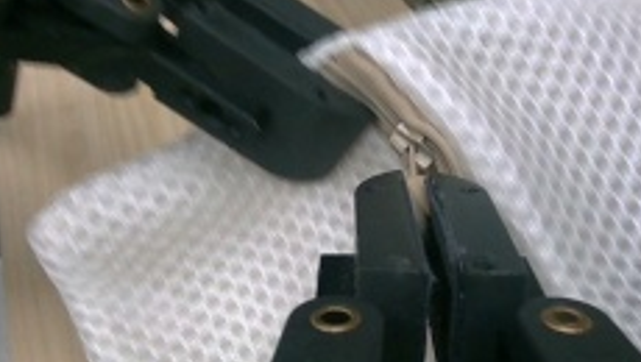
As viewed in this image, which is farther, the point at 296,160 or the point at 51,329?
the point at 51,329

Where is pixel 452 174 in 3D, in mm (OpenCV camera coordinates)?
(23, -1, 102)

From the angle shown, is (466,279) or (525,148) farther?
(525,148)

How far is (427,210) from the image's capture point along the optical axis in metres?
0.096

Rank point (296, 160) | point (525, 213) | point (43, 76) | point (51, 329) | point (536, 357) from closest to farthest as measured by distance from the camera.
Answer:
point (536, 357)
point (525, 213)
point (296, 160)
point (51, 329)
point (43, 76)

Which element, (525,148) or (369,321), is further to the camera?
(525,148)

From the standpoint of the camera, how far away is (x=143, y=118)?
25.8 cm

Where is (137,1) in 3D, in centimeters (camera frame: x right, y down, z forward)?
(-3.2, -3.1, 10.8)

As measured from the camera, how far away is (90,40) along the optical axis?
109 mm

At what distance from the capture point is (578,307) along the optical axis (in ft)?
0.225

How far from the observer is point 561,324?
67 mm

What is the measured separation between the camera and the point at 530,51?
10.2 centimetres

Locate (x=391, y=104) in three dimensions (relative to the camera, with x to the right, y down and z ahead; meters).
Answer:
(0.012, -0.013, 0.105)

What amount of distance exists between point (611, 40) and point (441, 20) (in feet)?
0.106

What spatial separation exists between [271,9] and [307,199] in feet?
0.133

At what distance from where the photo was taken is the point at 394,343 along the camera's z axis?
74mm

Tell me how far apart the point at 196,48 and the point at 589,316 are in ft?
0.262

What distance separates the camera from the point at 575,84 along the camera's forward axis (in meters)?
0.102

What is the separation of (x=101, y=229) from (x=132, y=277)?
1.3 centimetres

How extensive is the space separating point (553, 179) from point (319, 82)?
1.86 inches

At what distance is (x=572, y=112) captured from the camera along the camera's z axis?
10.0cm

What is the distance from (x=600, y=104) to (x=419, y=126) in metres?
0.032

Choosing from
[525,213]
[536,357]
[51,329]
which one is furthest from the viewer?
[51,329]
